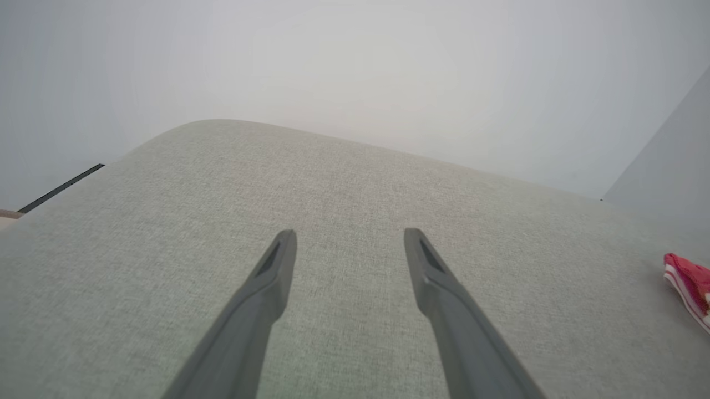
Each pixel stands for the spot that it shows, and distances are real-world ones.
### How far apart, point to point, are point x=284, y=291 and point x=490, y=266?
19.9cm.

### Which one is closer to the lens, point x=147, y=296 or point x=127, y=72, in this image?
Point x=147, y=296.

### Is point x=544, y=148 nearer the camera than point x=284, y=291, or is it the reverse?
Point x=284, y=291.

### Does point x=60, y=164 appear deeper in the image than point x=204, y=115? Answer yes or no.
Yes.

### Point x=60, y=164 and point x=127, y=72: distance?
47.2cm.

